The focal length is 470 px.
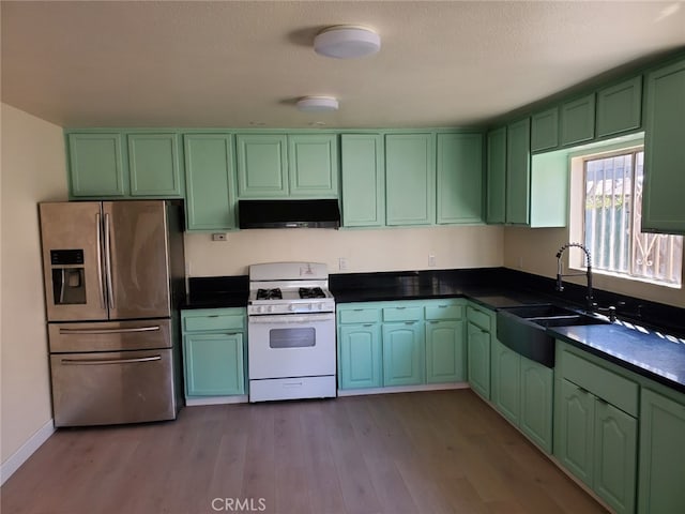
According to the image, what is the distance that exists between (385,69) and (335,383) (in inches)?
104

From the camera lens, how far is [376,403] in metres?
3.98

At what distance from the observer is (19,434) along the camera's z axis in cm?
311

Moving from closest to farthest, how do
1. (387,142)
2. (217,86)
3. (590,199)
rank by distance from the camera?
(217,86)
(590,199)
(387,142)

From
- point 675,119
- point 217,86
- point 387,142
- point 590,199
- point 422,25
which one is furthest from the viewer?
point 387,142

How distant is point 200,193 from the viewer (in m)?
4.06

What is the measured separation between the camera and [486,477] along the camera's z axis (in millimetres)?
2842

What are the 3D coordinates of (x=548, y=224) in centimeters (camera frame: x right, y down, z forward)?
(163, -26, 369)

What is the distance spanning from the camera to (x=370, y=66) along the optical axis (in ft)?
7.93

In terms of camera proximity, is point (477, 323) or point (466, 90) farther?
point (477, 323)

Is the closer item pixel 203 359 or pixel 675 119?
pixel 675 119

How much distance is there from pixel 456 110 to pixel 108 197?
9.69ft

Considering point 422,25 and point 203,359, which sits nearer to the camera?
point 422,25

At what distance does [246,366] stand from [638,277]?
299 centimetres

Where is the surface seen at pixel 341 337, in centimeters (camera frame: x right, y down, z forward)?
(0, 70, 405)

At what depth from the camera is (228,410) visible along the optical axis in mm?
3889

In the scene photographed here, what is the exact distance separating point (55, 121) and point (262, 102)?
5.70 feet

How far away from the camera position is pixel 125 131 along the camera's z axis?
3932mm

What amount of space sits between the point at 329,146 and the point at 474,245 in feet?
5.82

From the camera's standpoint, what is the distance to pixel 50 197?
11.9 ft

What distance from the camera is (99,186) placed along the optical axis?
395 cm

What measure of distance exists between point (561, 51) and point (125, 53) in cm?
205

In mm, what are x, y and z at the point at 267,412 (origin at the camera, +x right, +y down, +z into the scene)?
(-621, 1281, 3840)
